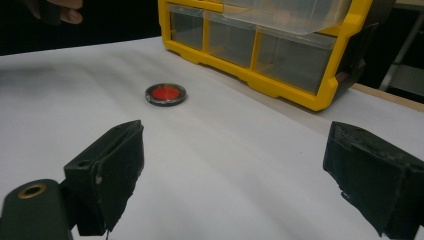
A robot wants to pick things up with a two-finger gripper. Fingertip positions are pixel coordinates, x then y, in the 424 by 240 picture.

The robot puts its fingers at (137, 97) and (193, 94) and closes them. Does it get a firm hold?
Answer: Yes

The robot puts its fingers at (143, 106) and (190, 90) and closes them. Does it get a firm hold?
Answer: Yes

